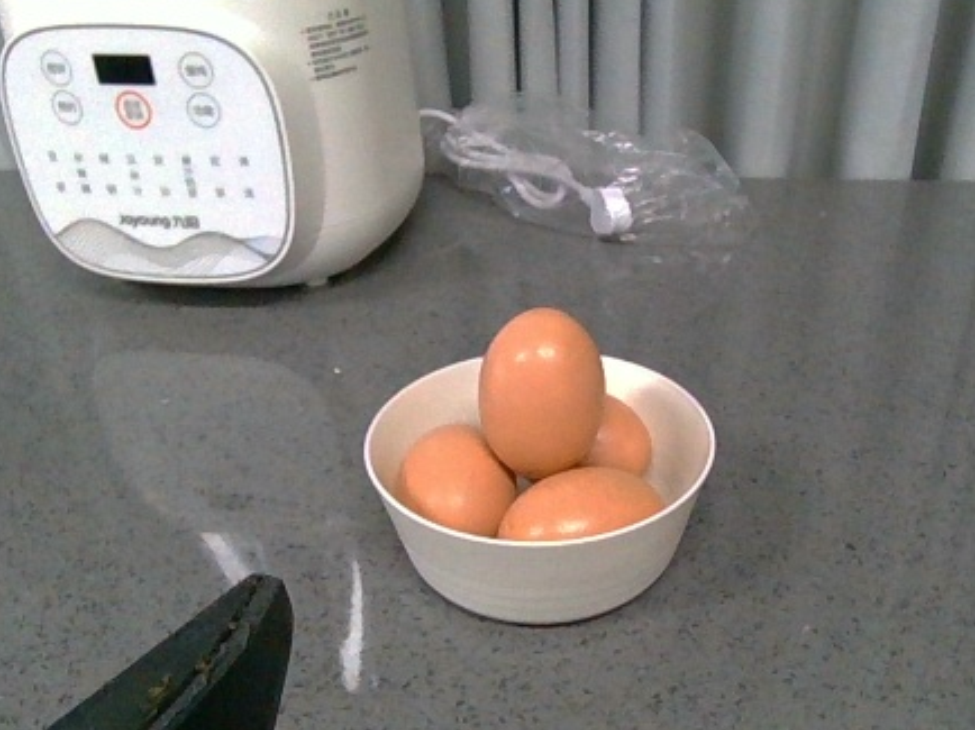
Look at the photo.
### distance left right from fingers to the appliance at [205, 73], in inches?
7.2 left

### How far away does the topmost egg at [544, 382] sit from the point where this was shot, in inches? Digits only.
11.3

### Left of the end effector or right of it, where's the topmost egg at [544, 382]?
left

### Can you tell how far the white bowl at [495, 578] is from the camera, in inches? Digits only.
10.8

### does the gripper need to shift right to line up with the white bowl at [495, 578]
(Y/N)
N

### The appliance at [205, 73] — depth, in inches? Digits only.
16.9

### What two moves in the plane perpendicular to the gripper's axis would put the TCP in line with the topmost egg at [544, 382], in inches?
0.6 left, then 2.7 down

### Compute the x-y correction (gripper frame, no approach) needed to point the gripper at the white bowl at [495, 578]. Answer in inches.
1.2 left, then 4.5 down

